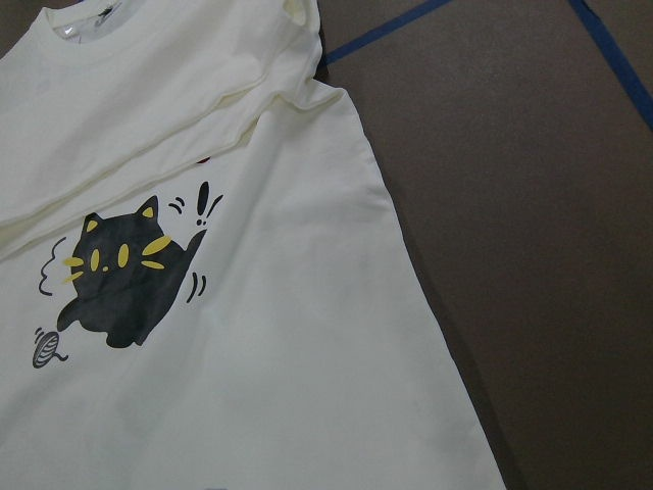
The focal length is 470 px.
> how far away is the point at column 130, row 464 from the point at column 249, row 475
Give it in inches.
approximately 3.6 inches
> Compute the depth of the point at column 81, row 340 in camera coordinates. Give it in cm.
approximately 37.4 centimeters
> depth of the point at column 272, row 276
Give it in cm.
approximately 32.9 centimeters
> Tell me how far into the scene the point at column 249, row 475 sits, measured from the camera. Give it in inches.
approximately 11.6 inches
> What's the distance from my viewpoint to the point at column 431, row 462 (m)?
approximately 0.262 meters
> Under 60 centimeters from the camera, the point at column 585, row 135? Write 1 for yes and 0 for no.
1
